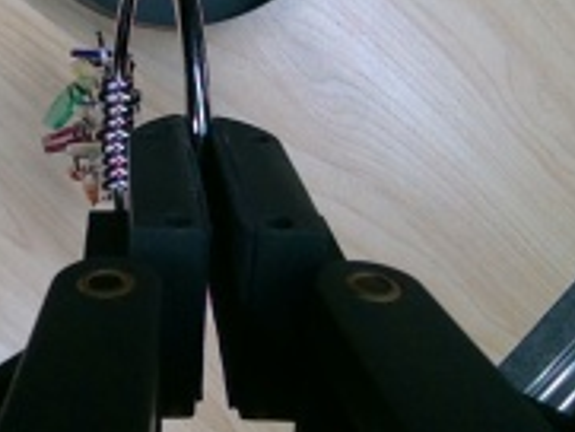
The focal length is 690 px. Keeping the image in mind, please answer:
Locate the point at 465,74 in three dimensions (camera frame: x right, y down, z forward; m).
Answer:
(0.087, -0.072, 0.366)

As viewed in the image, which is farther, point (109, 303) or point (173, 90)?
point (173, 90)

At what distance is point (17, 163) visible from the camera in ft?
0.973

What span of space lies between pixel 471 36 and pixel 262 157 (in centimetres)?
29.3

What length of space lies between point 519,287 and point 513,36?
0.132 meters

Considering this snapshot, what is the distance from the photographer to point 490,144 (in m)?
0.379

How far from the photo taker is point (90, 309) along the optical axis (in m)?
0.067

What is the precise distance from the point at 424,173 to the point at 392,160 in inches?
0.74

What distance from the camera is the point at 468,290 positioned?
0.392 metres

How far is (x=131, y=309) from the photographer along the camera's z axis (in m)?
0.068

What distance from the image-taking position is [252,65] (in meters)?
0.327

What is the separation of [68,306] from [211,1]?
0.870 ft

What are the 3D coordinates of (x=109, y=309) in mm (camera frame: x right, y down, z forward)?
(-17, 9, 67)

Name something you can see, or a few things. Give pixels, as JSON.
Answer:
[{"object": "ring", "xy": [179, 23]}]

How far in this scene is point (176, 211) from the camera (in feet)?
0.268

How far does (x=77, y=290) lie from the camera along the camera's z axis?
2.72 inches

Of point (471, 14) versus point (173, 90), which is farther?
point (471, 14)

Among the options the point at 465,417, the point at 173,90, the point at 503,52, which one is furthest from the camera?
the point at 503,52
